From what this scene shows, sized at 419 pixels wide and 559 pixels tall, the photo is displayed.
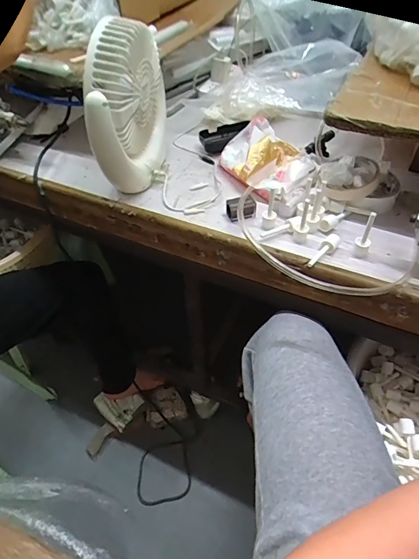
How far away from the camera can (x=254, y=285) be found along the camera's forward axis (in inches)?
20.82

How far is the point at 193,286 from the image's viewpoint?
607mm

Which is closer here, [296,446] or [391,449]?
[296,446]

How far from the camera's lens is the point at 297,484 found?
0.381 metres

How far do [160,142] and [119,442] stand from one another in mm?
810

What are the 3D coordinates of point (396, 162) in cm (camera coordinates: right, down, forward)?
(32.9, -20.6, 64.8)

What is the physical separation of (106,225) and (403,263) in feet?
1.429

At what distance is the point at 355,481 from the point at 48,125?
2.508 feet

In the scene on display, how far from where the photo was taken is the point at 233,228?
0.529 metres

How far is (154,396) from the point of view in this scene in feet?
3.540

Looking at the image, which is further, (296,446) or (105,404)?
(105,404)

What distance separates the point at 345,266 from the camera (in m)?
0.476

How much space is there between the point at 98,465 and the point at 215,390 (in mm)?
390

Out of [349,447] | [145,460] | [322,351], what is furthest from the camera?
[145,460]

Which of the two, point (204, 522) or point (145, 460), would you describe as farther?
point (145, 460)

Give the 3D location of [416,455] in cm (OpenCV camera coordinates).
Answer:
(28.5, 24.3, 50.9)

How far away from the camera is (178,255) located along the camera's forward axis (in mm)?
563

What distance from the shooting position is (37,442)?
115.3 cm

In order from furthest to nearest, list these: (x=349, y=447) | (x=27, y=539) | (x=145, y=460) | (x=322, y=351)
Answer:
(x=145, y=460) → (x=27, y=539) → (x=322, y=351) → (x=349, y=447)

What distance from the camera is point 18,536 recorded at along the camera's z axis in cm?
52.3

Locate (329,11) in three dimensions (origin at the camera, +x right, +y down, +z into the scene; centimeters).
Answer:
(31.5, -70.2, 96.4)

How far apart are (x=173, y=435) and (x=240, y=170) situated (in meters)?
0.775

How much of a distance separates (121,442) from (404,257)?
2.882ft
